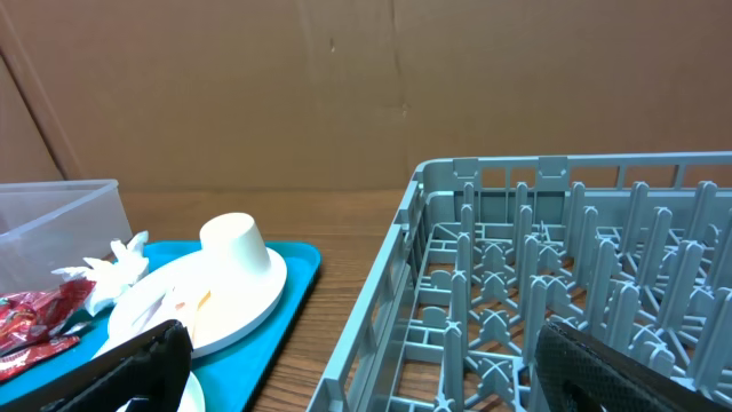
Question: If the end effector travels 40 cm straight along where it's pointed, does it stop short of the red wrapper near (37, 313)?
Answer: Nope

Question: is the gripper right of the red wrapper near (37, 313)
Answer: Yep

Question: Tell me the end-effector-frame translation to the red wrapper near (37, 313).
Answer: 33.5 cm left, 18.6 cm down and 22.2 cm forward

